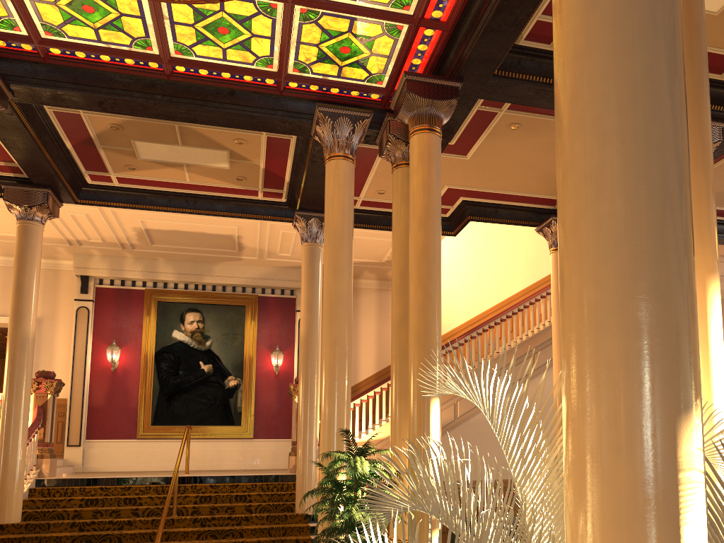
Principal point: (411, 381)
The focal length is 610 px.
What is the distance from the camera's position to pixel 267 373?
14.7m

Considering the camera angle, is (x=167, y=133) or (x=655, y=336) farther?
(x=167, y=133)

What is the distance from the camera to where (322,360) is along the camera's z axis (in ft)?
23.1

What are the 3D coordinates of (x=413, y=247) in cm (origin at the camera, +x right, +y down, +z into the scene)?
(1, -143, 657)

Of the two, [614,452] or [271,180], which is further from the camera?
[271,180]

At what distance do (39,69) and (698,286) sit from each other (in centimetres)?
737

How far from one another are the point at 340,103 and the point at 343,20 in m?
1.41

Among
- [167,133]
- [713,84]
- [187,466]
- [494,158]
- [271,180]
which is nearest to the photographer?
[713,84]

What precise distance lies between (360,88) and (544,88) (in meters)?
2.13

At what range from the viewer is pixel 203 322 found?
14460mm

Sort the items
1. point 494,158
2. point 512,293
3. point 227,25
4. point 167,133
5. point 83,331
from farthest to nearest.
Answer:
point 512,293, point 83,331, point 494,158, point 167,133, point 227,25

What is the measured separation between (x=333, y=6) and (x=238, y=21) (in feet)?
3.30

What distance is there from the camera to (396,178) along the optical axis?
7496mm

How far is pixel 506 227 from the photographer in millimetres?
17078

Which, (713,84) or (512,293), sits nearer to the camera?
(713,84)

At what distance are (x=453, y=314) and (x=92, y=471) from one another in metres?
9.37

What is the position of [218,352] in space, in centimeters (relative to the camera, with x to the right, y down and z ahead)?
(-452, -67, 1448)

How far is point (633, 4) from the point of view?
1.59 m

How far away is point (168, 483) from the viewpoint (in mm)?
10352

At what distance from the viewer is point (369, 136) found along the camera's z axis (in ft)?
25.7

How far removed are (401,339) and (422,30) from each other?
3.24m

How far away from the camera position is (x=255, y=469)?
566 inches

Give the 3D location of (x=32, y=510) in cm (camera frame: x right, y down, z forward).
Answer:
(-553, 191, 904)
